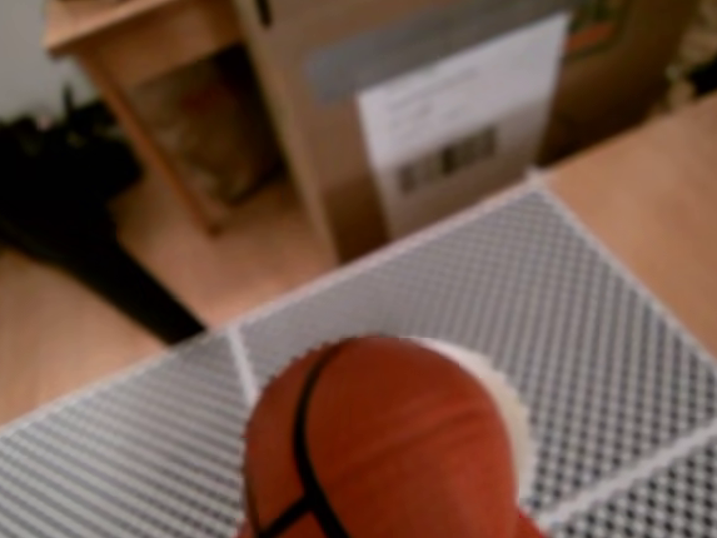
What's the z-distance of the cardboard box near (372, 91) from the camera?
37.8 cm
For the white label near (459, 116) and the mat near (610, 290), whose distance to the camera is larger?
the white label
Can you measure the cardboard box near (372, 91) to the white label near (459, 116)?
10.8 cm
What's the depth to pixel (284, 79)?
33.9 cm
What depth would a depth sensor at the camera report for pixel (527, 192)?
34.5 cm
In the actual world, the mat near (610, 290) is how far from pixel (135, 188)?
107.9 cm
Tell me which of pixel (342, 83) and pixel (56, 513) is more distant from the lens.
pixel (342, 83)
